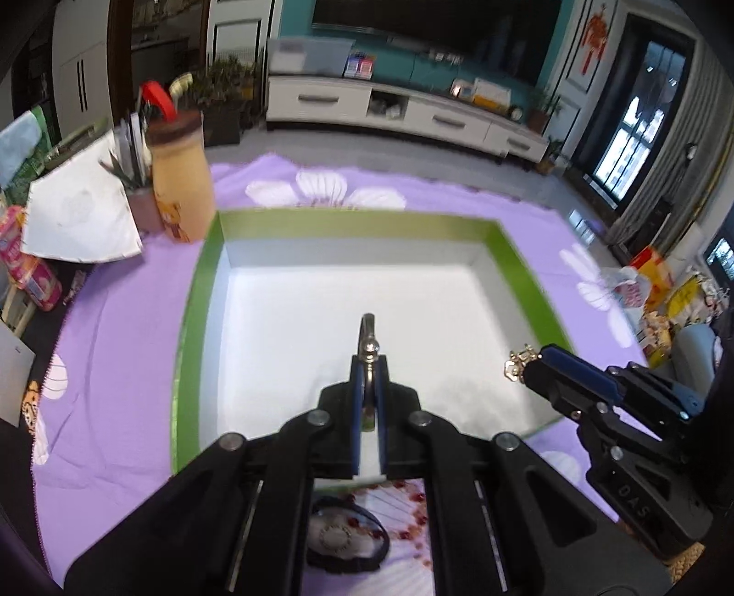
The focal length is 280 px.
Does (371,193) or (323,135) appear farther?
(323,135)

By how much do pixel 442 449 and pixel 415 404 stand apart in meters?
0.02

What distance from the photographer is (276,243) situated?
0.24 m

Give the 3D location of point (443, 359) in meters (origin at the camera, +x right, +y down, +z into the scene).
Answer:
(0.068, 0.061, 0.240)

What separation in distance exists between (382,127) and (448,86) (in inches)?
26.20

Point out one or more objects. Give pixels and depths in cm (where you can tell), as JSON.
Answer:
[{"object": "brooch", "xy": [520, 361], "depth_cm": 13.6}, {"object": "purple flowered cloth", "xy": [115, 366]}]

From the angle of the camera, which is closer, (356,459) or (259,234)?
(356,459)

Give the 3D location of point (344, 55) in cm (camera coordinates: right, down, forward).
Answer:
(-12.7, -132.6, 117.0)

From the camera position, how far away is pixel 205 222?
27.1 cm

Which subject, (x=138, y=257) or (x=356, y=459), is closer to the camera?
(x=356, y=459)

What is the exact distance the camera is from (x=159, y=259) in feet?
0.81

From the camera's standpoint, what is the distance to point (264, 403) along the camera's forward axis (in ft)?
0.62

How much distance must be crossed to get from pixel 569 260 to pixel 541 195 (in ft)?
5.73

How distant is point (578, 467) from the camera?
182 millimetres

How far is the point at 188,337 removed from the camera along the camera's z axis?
142 millimetres

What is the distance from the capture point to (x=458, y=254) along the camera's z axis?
304mm

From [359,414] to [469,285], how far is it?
25.5cm

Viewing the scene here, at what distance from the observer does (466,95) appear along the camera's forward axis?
1591mm
